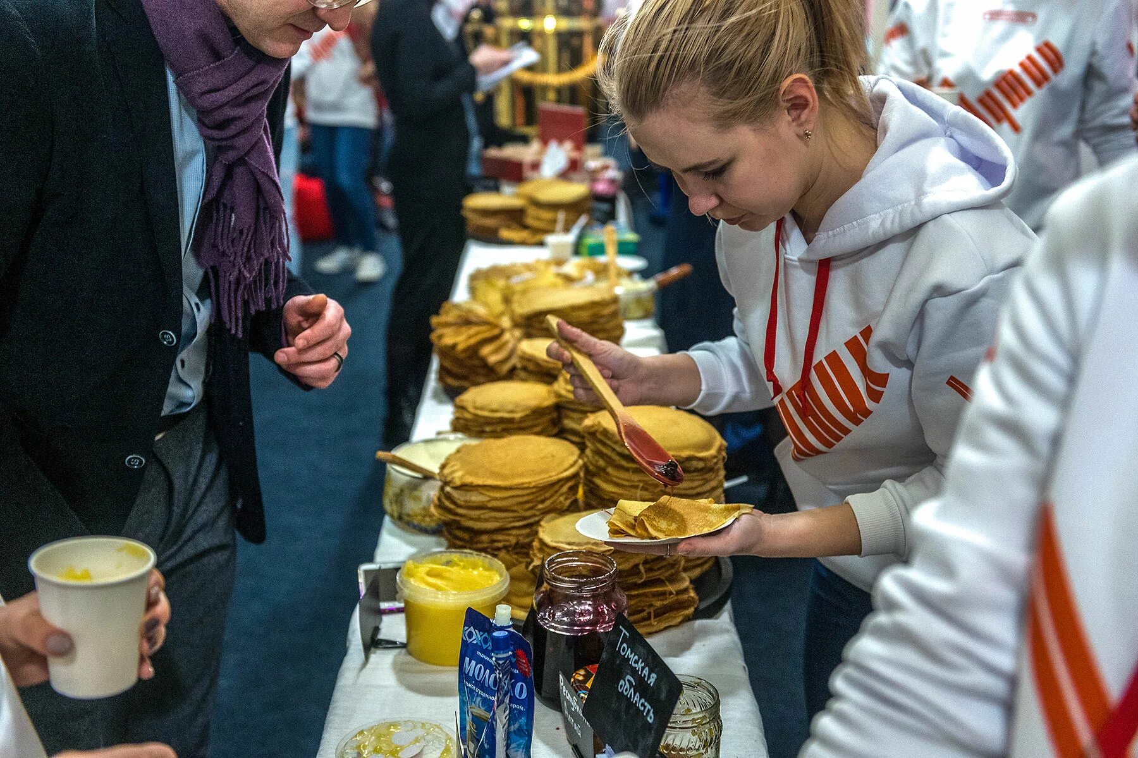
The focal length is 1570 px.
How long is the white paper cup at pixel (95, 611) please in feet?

0.4 feet.

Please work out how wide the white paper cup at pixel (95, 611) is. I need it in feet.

0.3 feet.

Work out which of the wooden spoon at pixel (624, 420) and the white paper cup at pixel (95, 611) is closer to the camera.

The white paper cup.

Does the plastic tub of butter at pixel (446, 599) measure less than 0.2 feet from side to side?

Nope.

